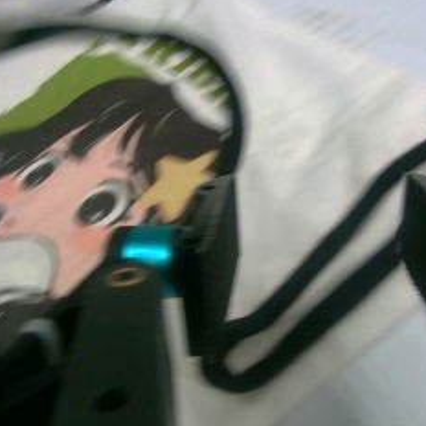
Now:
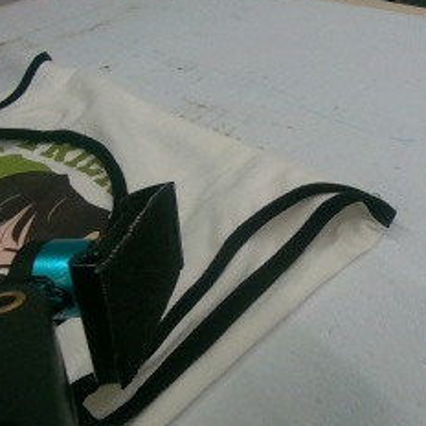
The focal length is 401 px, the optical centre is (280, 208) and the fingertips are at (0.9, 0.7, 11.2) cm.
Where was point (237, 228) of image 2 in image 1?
[388, 164]
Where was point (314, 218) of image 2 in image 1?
out of view
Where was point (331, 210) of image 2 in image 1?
out of view
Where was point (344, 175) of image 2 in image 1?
out of view
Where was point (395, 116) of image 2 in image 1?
out of view
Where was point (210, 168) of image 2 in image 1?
[343, 87]
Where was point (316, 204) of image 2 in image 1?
out of view
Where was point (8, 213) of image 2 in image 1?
[115, 122]
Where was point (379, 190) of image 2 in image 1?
out of view
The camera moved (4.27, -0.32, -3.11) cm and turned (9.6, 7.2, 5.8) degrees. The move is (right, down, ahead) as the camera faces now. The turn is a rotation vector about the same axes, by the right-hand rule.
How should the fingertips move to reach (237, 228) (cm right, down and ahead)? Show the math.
Same point in image 1: (388, 164)
Lens distortion: small
Corrected for the turn = (388, 164) rotated by (-9.6, -7.2, -5.8) degrees = (333, 224)
Parallax in x = 333 - 237 = 96 px
Pixels from centre = 333 - 280 = 53 px
Depth = (focal length × move right - pixels from centre × move ahead) / parallax = (401 × 4.27 - 53 × (-3.11)) / 96 = (1712.27 - (-164.83)) / 96 = 1877.1 / 96 = 19.6 cm
Right of the camera = (x - centre x) × depth / focal length = (237 - 280) × 19.6 / 401 = -2.1 cm
Down from the camera = (y - centre y) × depth / focal length = (228 - 208) × 19.6 / 401 = 1.0 cm
Offset = (right, down, depth) - fingertips = (-2.1, 1.0, 19.6) - (0.9, 0.7, 11.2) = (-3.0, 0.3, 8.4) cm
Would the fingertips close on that exact spot? no
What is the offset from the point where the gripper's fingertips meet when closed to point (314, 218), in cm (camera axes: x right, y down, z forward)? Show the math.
Same point in image 1: out of view, so can't triangulate
Depth by eye ≈ 19.1 cm
Right of the camera = (x - centre x) × depth / focal length = (314 - 280) × 19.1 / 401 = 1.6 cm
Down from the camera = (y - centre y) × depth / focal length = (218 - 208) × 19.1 / 401 = 0.5 cm
Offset = (right, down, depth) - fingertips = (1.6, 0.5, 19.1) - (0.9, 0.7, 11.2) = (0.7, -0.2, 7.9) cm
Would the fingertips close on that exact spot? no
